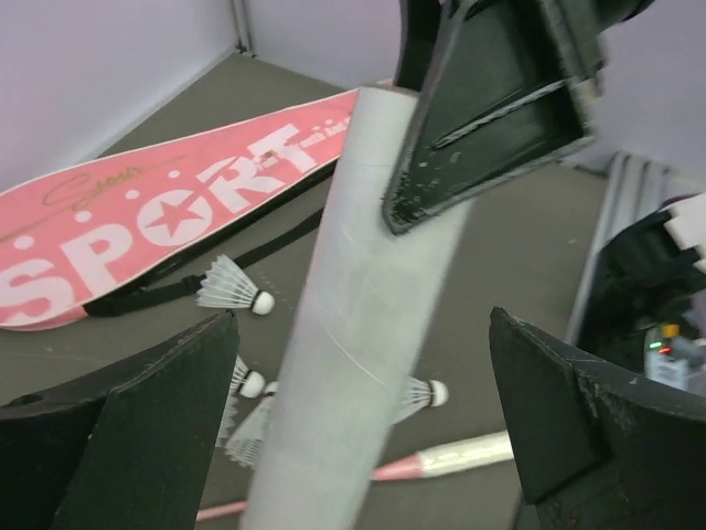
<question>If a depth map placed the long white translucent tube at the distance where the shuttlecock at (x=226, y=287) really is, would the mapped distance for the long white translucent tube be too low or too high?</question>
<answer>too high</answer>
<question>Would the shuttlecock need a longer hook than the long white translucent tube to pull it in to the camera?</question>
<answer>yes</answer>
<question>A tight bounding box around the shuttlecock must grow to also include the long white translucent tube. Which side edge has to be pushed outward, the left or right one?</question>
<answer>right</answer>
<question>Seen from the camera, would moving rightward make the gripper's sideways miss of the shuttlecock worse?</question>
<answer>yes</answer>
